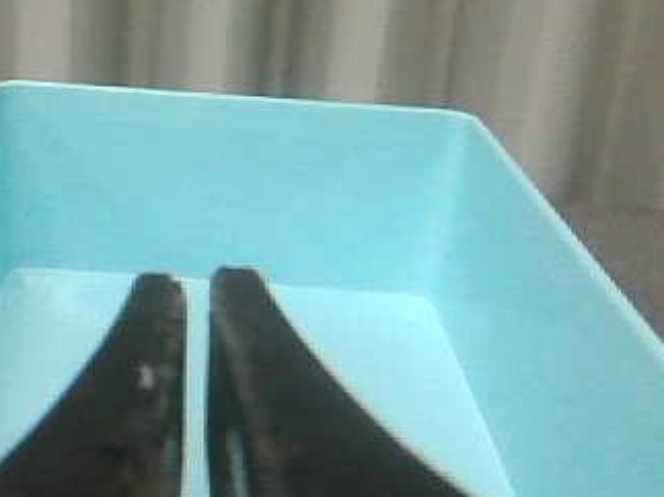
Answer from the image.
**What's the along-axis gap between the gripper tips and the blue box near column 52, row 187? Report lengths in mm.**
365

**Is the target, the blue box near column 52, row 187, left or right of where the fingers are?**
left

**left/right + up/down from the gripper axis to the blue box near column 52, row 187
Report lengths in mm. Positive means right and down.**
[-66, 145]

